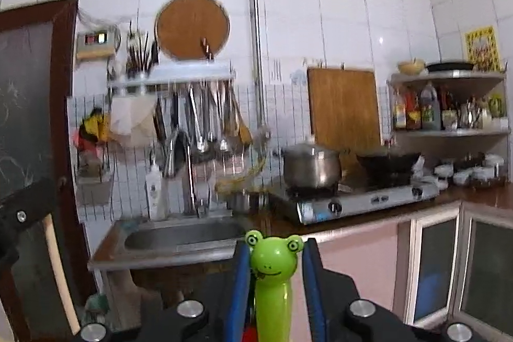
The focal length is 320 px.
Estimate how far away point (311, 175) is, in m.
1.261
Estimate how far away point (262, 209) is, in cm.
146.3
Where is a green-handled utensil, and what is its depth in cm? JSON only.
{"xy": [274, 258], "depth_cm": 11.4}
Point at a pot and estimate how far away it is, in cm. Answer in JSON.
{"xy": [312, 166], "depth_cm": 125.9}
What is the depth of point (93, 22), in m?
1.291
